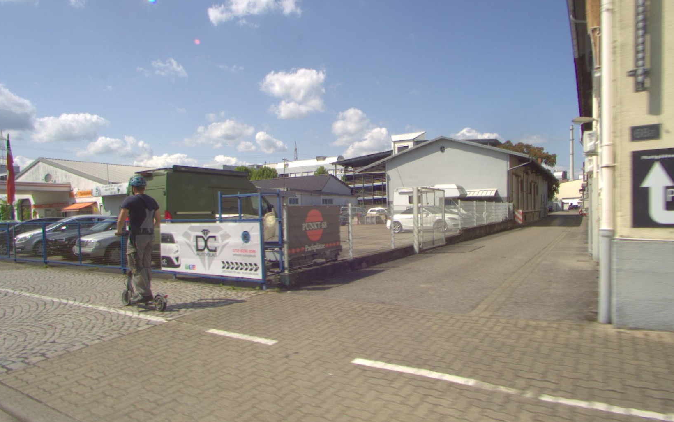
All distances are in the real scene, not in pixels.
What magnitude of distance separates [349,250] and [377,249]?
1.53m

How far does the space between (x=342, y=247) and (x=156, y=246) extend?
4529 mm

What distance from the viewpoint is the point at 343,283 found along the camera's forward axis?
8.09 m

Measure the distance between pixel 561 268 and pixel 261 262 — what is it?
716 centimetres

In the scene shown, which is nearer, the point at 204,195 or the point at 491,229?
the point at 204,195

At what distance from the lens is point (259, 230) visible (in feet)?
24.4

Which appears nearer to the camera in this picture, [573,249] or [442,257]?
[442,257]

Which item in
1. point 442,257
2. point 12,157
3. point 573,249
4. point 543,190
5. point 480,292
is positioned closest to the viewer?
point 480,292

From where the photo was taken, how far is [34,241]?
14.8m

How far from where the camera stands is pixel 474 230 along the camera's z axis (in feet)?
66.5

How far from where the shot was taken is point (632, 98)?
441 cm

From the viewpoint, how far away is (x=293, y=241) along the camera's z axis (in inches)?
316

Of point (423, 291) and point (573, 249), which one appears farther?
point (573, 249)

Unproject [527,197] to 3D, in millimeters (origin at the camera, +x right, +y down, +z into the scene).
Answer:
(19582, -1359, 41379)

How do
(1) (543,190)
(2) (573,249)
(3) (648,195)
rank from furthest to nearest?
1. (1) (543,190)
2. (2) (573,249)
3. (3) (648,195)

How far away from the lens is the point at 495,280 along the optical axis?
26.6ft

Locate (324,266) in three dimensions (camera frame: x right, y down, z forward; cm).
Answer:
(-28, 115, 871)

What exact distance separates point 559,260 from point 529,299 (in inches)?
225

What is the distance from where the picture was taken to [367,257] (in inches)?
411

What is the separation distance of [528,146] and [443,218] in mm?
54628

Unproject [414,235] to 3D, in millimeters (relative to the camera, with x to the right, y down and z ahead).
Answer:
(2531, 773, 13197)

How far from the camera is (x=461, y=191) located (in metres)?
27.4

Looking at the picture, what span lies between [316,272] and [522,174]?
34113 millimetres
